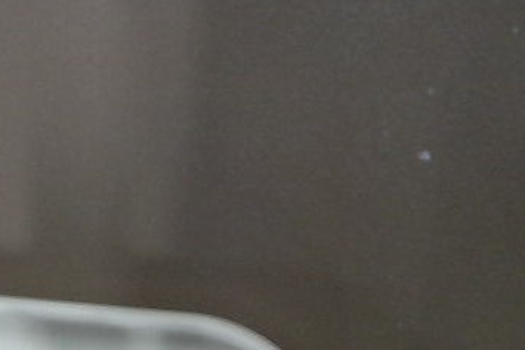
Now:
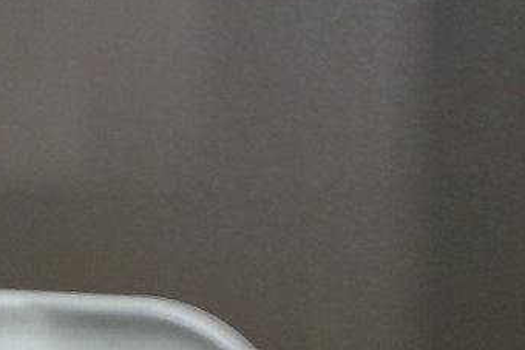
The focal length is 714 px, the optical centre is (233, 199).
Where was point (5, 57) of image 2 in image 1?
out of view
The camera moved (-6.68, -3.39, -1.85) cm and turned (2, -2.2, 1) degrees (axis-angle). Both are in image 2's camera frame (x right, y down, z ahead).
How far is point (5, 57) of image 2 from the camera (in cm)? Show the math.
Match in image 1: out of view, so can't triangulate
Depth by eye ≈ 20.6 cm
